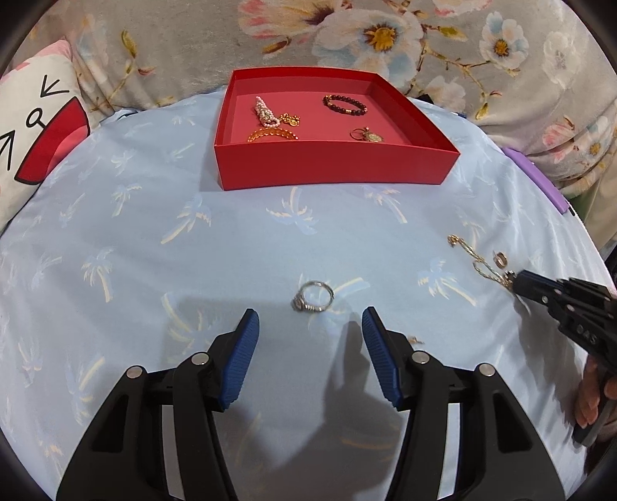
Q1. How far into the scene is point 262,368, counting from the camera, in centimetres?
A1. It's 11.0 centimetres away.

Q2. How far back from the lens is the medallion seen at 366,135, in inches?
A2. About 9.8 inches.

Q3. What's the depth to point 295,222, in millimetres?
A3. Roughly 179 millimetres from the viewpoint.

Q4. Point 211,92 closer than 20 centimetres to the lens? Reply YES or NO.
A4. NO

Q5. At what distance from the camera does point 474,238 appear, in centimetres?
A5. About 19.2 centimetres.

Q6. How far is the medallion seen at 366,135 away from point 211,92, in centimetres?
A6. 33.6 centimetres

